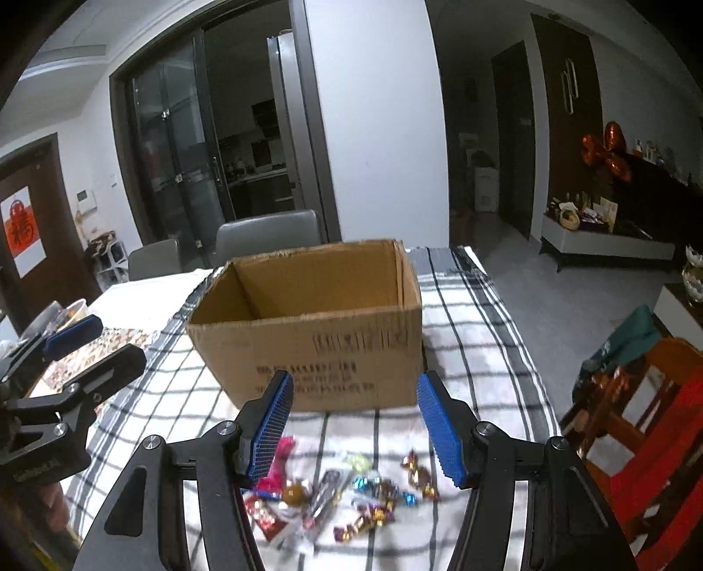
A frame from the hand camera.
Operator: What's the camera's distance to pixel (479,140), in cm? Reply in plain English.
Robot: Seen from the camera, pixel (479,140) lies at a depth of 278.0 cm.
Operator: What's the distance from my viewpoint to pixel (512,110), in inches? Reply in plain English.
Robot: Relative to the camera, pixel (512,110) sits at a depth of 78.4 in.
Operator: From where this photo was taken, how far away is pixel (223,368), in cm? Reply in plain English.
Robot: Measured from the camera, pixel (223,368) is 26.4 cm away.
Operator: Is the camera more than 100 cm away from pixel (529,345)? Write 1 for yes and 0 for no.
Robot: 1
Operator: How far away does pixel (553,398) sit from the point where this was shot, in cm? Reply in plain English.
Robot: Pixel (553,398) appears at a camera distance of 96.2 cm.
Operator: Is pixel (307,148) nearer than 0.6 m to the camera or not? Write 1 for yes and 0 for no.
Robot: 0
